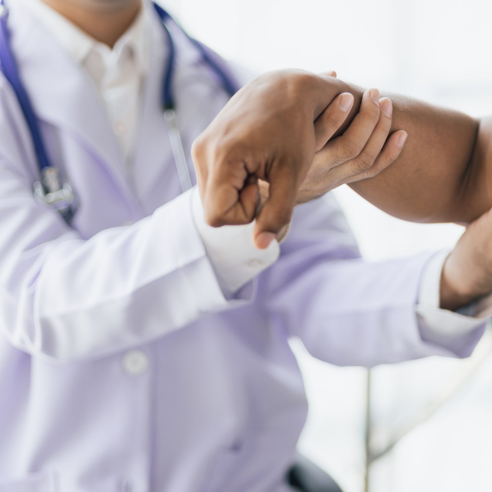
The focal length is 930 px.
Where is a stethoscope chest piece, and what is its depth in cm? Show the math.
Location: (54, 192)
Opposite edges: (41, 171), (71, 215)
Size in pixels = sqrt((71 - 41)**2 + (215 - 171)**2) = 53 px
Physical size ~ 6.0 cm
Depth = focal length * physical size / size in pixels = 930 * 6.0 / 53 = 105.3 cm
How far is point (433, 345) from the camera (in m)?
1.00
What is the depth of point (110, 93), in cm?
112.5
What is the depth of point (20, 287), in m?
0.96
